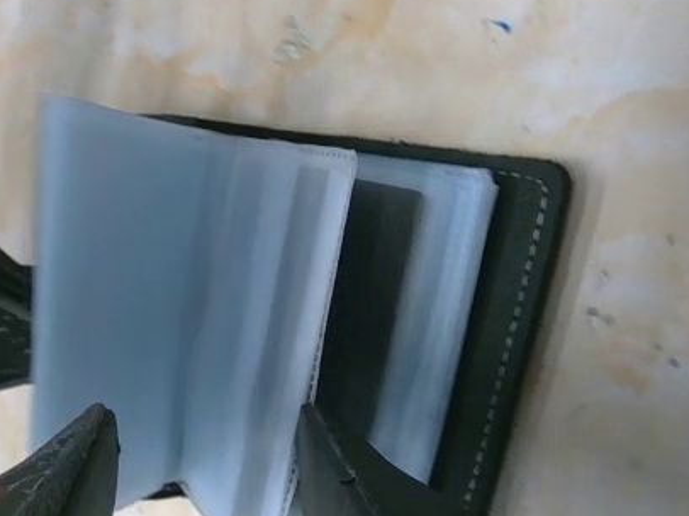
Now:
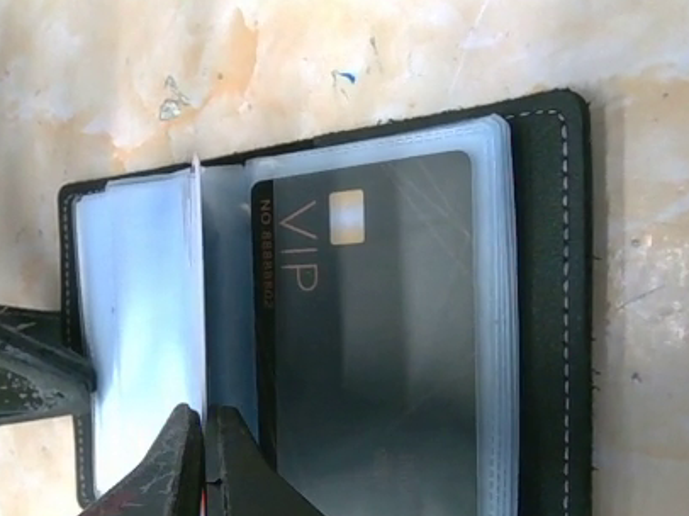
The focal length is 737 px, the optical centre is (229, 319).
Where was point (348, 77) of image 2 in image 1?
[502, 26]
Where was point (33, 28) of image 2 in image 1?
out of view
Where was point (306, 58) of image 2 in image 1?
[453, 3]
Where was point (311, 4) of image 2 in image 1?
out of view
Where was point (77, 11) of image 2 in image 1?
out of view
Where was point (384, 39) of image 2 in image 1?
out of view
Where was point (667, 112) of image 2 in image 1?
out of view
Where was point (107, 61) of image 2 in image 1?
out of view
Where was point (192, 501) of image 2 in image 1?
on the gripper
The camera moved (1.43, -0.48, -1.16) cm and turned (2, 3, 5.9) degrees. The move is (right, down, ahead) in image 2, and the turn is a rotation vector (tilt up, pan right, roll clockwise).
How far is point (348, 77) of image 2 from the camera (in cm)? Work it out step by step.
Same point in image 1: (502, 26)
Lens distortion: small
Corrected for the turn = (502, 26) rotated by (-2, -3, -5.9) degrees = (427, 36)
Shift in x = 427 − 348 = 79 px
Pixels from centre = 427 − 229 = 198 px
Depth = (focal length × move right − pixels from centre × move ahead) / shift = (737 × 1.43 − 198 × (-1.16)) / 79 = (1053.91 − (-229.68)) / 79 = 1283.59 / 79 = 16.2 cm
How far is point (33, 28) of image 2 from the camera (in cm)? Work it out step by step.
Same point in image 1: out of view, so can't triangulate
Depth by eye ≈ 24.6 cm
